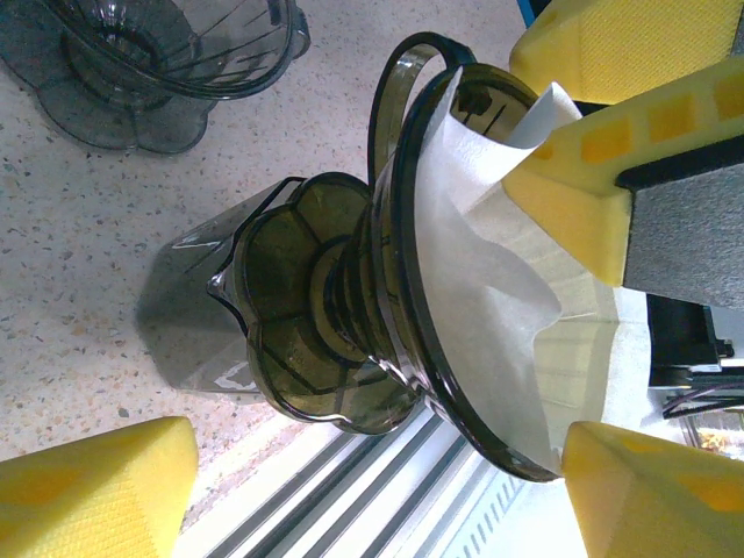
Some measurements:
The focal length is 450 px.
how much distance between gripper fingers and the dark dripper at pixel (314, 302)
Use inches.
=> It measures 2.8 in.
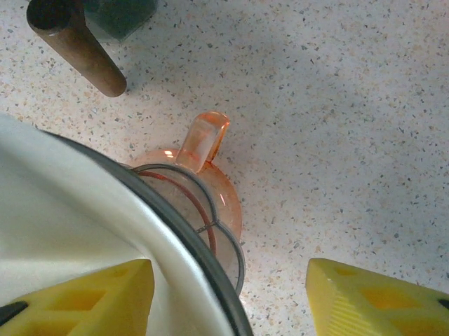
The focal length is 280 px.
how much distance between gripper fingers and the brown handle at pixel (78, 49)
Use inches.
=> It measures 5.0 in.
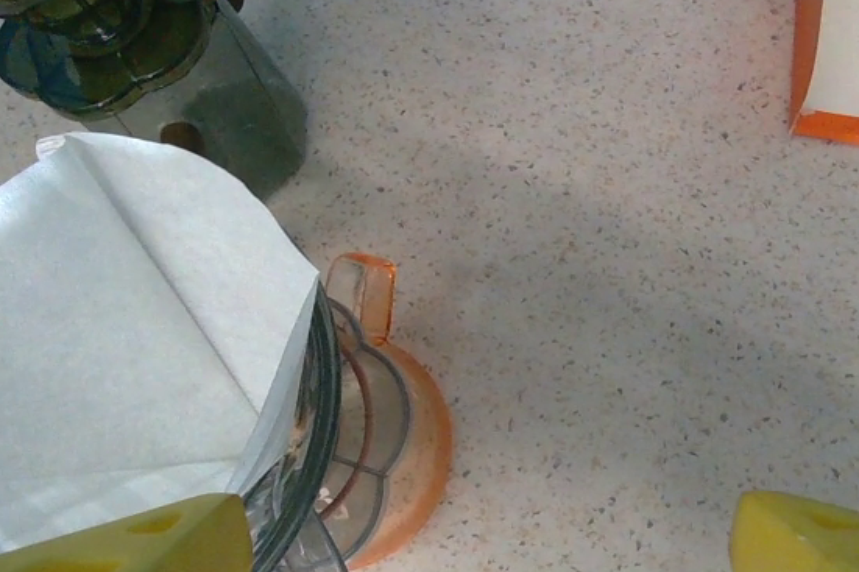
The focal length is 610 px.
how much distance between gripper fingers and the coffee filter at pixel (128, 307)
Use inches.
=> It measures 4.4 in.
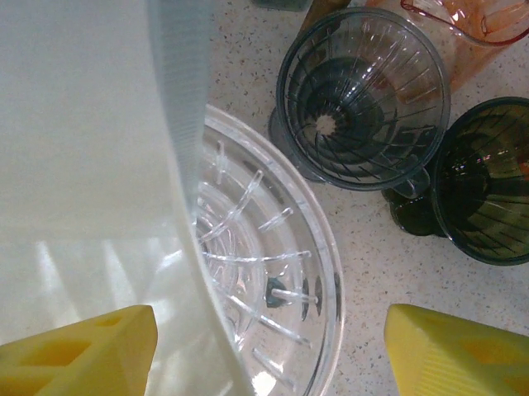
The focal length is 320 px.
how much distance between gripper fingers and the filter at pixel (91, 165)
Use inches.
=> It measures 7.5 in.
